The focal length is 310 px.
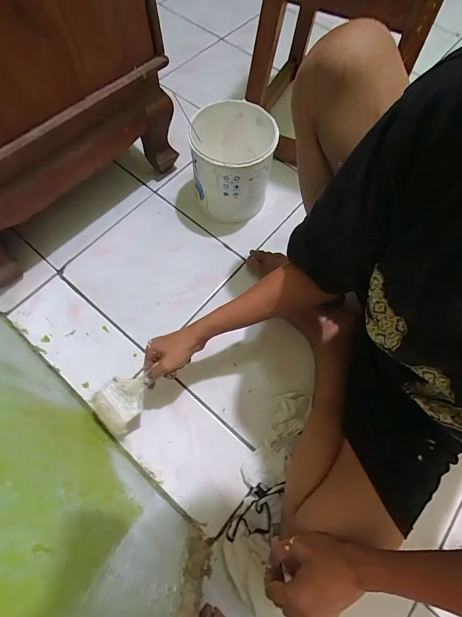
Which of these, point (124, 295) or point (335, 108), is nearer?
point (335, 108)

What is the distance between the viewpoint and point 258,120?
0.658 metres

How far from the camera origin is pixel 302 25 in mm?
813

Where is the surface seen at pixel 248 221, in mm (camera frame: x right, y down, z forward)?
(44, -215, 759)

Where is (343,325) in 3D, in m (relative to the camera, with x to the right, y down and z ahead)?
(0.217, 0.032, 0.594)

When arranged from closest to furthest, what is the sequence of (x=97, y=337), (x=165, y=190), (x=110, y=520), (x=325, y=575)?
(x=110, y=520), (x=325, y=575), (x=97, y=337), (x=165, y=190)

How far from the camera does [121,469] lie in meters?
0.502

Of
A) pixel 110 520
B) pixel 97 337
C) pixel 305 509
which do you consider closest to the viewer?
pixel 110 520

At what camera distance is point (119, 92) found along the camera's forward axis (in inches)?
22.33

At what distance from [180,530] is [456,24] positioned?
1.672 meters

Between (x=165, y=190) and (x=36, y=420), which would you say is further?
(x=165, y=190)

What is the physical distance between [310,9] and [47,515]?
3.657 ft

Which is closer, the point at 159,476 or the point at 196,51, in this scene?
the point at 159,476

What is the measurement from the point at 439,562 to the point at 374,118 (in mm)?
510

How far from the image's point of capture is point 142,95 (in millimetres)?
608

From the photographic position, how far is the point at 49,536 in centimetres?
23.9

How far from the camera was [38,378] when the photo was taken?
53.3 cm

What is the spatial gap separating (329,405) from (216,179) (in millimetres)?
484

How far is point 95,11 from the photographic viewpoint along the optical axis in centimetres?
44.8

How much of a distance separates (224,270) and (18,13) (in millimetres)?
525

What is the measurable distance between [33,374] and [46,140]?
400mm

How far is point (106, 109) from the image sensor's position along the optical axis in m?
0.586

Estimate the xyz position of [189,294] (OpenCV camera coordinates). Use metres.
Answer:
(-0.093, -0.031, 0.689)
